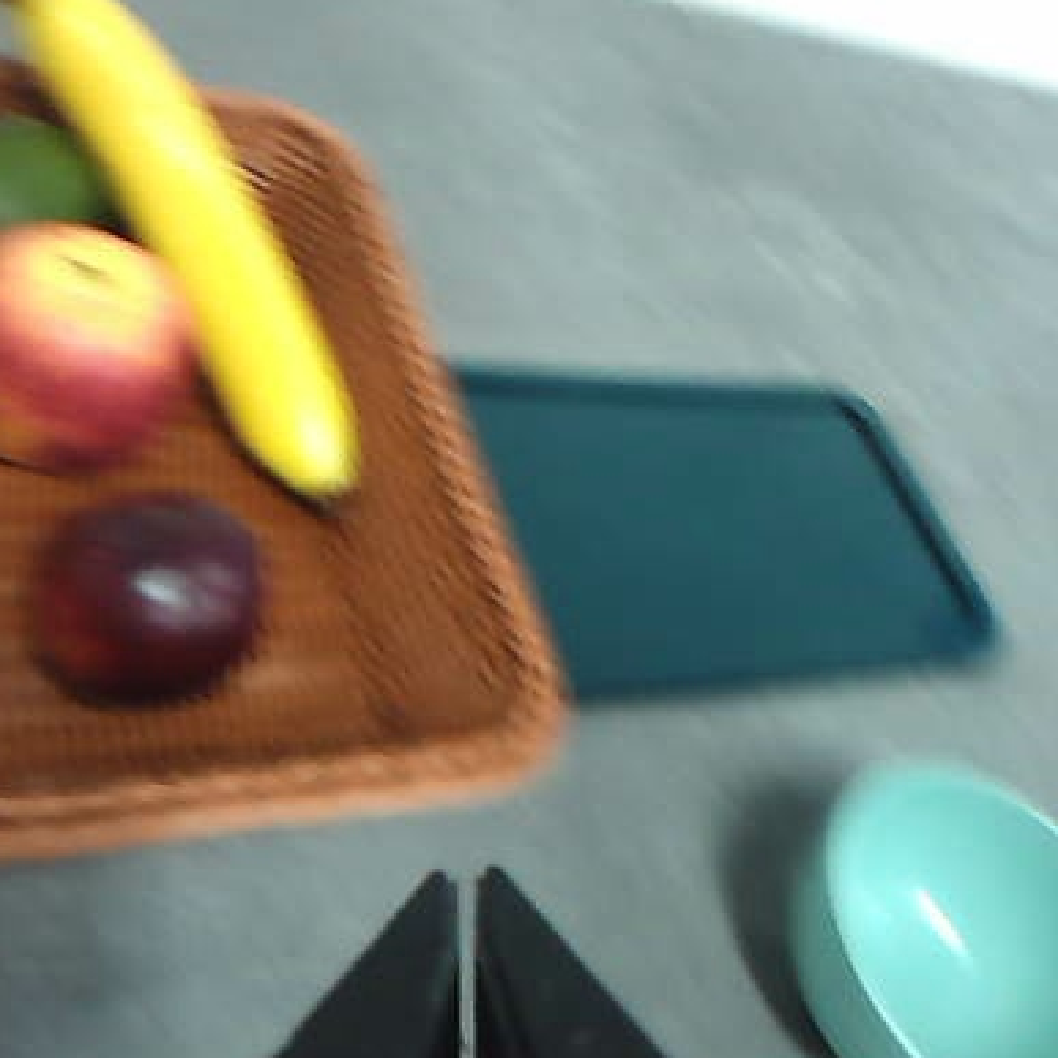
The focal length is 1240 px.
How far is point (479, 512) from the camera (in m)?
0.394
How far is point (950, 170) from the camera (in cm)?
83.3
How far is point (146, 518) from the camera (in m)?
0.331
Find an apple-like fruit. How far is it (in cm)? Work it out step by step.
Pixel: (64, 343)
Edges: (53, 225), (83, 466)
Span in the image = √((83 - 53)² + (466 - 225)²) = 243 px
Real span ≈ 7.1 cm
Distance = focal length · real span / span in the image = 1240 · 7.1 / 243 = 36.2 cm
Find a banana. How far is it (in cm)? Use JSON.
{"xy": [198, 225], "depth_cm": 41.0}
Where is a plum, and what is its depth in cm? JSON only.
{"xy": [148, 597], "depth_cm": 32.1}
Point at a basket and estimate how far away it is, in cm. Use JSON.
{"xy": [419, 687], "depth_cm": 39.0}
